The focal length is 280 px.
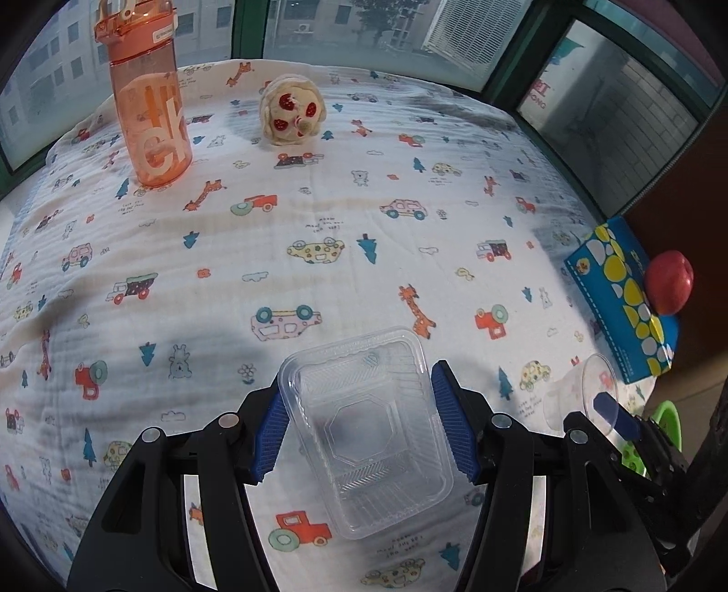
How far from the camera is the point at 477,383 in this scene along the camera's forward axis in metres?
0.222

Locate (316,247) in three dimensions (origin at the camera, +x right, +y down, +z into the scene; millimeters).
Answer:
(-44, -42, 245)

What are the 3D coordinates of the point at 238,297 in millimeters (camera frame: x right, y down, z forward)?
(-102, 2, 207)

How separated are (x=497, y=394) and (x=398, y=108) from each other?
467mm

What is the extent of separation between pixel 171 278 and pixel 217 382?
99 millimetres

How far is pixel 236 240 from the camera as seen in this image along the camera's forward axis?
0.228 metres

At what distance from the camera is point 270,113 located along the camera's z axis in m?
0.253

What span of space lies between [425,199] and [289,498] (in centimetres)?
32.1

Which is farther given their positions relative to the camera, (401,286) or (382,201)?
(382,201)

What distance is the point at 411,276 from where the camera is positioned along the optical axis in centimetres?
25.5

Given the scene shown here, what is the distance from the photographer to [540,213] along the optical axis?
0.373 m

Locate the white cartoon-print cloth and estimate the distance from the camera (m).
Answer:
[319,205], 0.267 m

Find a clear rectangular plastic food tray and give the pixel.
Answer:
(366,421)

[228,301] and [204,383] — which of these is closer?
[204,383]

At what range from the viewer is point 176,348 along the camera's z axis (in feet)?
0.576

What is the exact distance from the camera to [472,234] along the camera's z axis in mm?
303

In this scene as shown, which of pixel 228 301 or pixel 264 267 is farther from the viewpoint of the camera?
pixel 264 267

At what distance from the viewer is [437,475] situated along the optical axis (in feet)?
0.427

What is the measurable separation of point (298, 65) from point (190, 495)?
57.5 cm
